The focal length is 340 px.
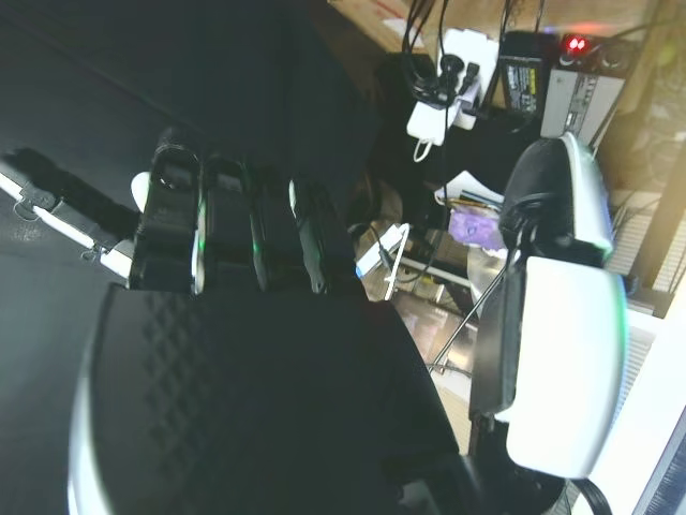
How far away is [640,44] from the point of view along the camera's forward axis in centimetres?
36.0

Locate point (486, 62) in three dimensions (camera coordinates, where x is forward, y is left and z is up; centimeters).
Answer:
(49.7, -21.3, 32.2)

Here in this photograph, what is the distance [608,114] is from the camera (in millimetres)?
445

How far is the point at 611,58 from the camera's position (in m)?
0.380

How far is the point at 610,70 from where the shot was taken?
0.387m

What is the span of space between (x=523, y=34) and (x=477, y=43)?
0.074m

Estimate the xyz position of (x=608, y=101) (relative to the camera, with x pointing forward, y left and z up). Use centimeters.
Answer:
(42.5, -34.7, 23.0)

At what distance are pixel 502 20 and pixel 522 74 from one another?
0.263ft

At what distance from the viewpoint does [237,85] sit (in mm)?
564

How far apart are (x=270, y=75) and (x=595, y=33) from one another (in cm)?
49.4

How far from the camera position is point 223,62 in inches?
21.04

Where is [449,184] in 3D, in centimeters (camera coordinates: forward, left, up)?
(77.5, -24.0, 21.2)

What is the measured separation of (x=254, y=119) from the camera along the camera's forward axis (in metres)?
0.608

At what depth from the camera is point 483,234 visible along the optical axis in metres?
0.819

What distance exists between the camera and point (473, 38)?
48.4 cm

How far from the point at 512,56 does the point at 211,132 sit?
46.5 centimetres
